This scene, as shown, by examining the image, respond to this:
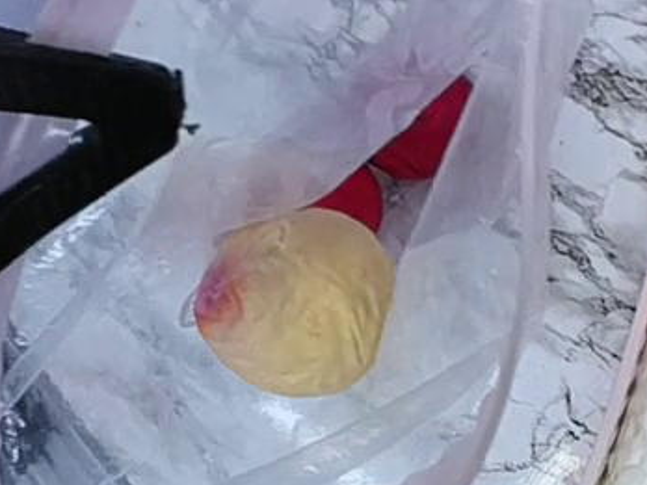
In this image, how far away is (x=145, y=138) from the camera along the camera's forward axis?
0.112 meters

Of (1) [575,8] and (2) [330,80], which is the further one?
(2) [330,80]

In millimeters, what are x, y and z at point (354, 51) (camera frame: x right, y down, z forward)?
(19, -125, 407)

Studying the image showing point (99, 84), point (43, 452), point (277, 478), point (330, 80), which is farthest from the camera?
point (43, 452)

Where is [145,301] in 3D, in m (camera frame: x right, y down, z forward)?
(-0.129, 0.043, 0.452)

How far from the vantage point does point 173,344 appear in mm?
436

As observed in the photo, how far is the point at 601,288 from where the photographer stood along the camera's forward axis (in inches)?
12.45

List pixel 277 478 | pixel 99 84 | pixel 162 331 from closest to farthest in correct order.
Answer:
pixel 99 84 < pixel 277 478 < pixel 162 331

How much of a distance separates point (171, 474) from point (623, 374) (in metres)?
0.315

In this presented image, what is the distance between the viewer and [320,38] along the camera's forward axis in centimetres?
42.1

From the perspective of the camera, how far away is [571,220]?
12.93 inches

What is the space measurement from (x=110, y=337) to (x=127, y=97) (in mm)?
392

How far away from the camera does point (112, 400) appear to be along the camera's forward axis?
18.00 inches

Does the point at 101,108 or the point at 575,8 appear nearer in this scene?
the point at 101,108

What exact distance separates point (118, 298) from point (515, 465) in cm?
30.6

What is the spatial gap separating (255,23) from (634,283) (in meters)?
0.313

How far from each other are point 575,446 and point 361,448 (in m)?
0.120

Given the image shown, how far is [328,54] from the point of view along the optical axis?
41.6 centimetres

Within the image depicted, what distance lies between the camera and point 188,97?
0.468 metres

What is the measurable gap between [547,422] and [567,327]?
0.170ft

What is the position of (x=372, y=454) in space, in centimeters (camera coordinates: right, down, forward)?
(2.7, 12.0, 35.1)

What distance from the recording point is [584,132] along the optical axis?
1.089 feet
